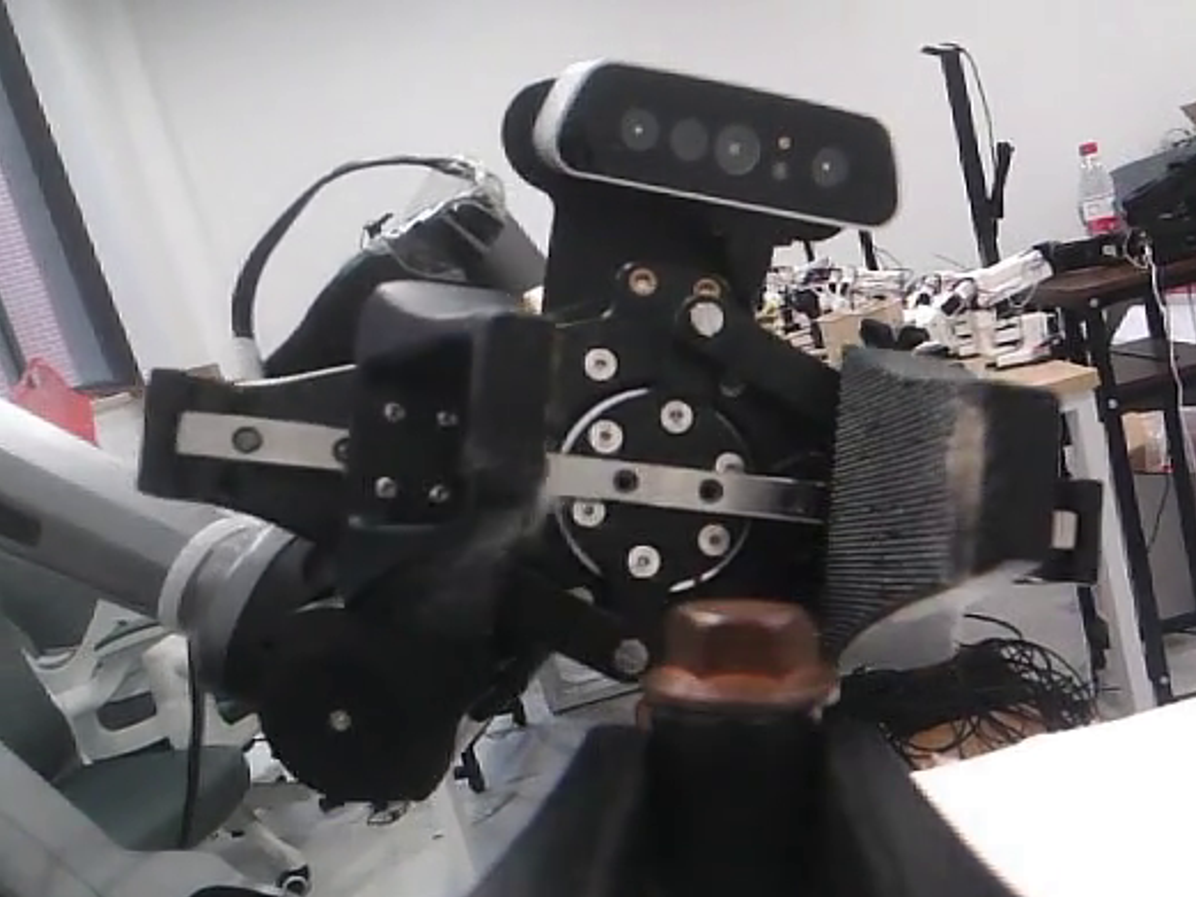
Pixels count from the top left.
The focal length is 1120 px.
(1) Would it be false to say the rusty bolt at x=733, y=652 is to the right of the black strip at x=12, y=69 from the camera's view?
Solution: no
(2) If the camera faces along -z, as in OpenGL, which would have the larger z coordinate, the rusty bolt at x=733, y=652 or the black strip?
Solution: the rusty bolt
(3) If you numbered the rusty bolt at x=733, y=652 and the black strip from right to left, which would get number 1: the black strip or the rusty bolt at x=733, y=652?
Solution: the rusty bolt
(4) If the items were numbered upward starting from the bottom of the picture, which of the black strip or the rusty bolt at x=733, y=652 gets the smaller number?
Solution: the rusty bolt
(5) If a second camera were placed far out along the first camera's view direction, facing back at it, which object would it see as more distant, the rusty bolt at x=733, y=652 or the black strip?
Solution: the rusty bolt
